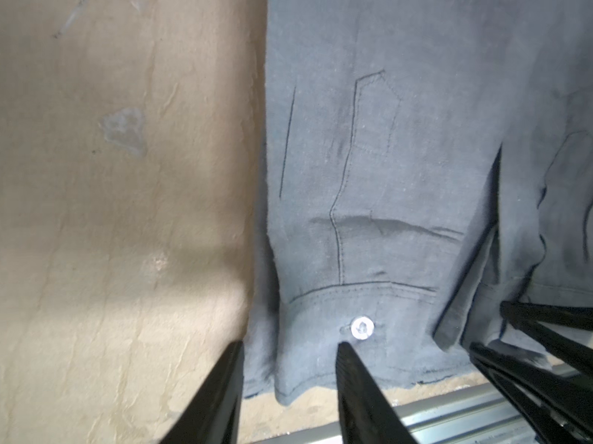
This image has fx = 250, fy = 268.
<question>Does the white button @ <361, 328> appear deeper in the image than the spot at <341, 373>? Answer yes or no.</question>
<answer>yes</answer>
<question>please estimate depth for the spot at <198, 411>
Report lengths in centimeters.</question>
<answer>6.4 centimeters</answer>
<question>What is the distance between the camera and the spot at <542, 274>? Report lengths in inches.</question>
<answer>6.8 inches</answer>
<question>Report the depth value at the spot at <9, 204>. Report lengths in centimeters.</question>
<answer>9.2 centimeters</answer>
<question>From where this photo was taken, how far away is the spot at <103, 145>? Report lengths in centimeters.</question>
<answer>9.6 centimeters</answer>
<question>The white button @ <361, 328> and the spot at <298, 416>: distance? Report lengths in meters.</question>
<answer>0.082 meters</answer>
